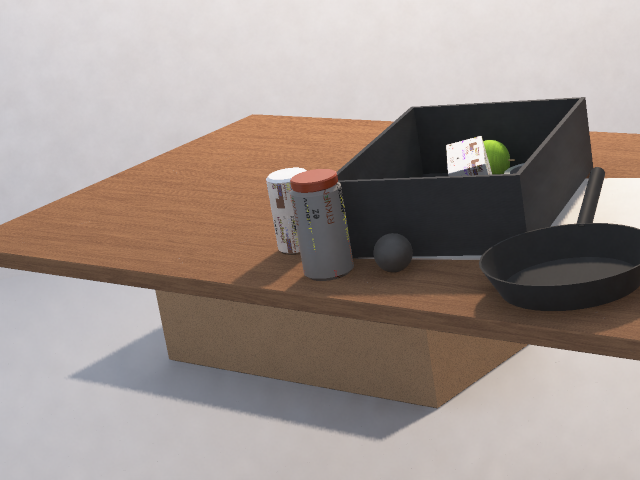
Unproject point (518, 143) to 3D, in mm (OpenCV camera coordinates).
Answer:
(328, -159, 2839)

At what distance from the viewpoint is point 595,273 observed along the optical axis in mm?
2342

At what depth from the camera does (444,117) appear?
287.1cm

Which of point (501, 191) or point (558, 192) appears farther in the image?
point (558, 192)

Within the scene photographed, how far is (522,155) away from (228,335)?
142.7 cm

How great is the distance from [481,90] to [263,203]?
2435 mm

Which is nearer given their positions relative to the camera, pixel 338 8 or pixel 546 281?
pixel 546 281

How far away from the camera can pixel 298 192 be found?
2.472 meters

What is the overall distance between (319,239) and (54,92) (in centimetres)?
266.7

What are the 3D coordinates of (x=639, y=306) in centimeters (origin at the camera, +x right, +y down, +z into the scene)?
(41.3, 8.6, 222.2)

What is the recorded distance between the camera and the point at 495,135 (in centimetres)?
284.9

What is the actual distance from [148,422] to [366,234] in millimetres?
1516

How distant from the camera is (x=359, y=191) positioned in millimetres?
2533

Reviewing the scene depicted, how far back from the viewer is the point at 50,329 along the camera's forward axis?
463.5 centimetres

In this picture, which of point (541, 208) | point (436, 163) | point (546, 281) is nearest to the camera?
point (546, 281)

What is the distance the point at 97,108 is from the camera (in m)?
5.034

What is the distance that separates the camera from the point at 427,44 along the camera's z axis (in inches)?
203.92
